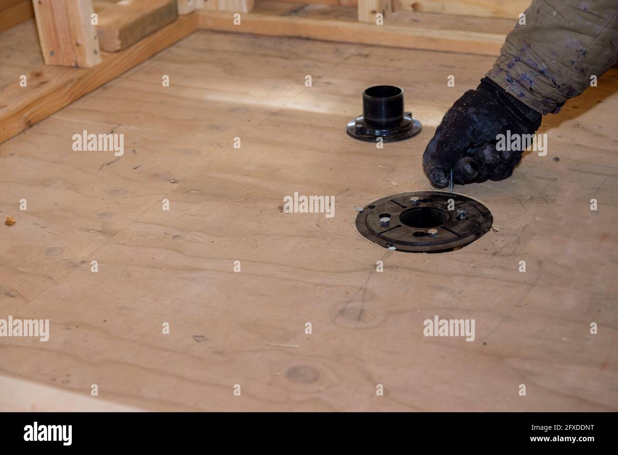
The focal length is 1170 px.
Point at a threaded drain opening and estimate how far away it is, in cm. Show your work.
Position in the image: (423, 217)
Edge pixels: (399, 217), (448, 217)
Size in pixels = 448 - 399 = 49 px
True size ≈ 6.6 cm
Distance from the camera = focal length * true size / size in pixels = 1170 * 6.6 / 49 = 157.6 cm
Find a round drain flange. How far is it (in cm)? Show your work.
Position in the image: (424, 222)
Edge pixels: (356, 223), (492, 220)
Size in pixels = sqrt((492 - 356)^2 + (223 - 220)^2) = 136 px
True size ≈ 18.0 cm
Distance from the camera = focal length * true size / size in pixels = 1170 * 18.0 / 136 = 154.9 cm
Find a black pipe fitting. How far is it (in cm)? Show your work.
Position in the image: (383, 116)
Edge pixels: (348, 122), (411, 113)
Size in pixels = sqrt((411 - 348)^2 + (122 - 113)^2) = 64 px
True size ≈ 9.8 cm
Distance from the camera = focal length * true size / size in pixels = 1170 * 9.8 / 64 = 179.2 cm
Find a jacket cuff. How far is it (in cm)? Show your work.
Position in the image: (523, 88)
Edge pixels: (492, 68), (558, 111)
Size in pixels = sqrt((558 - 492)^2 + (111 - 68)^2) = 79 px
True size ≈ 10.7 cm
Distance from the camera = focal length * true size / size in pixels = 1170 * 10.7 / 79 = 158.5 cm
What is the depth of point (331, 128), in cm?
182.8
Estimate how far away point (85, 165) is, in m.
1.758
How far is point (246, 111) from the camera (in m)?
1.907
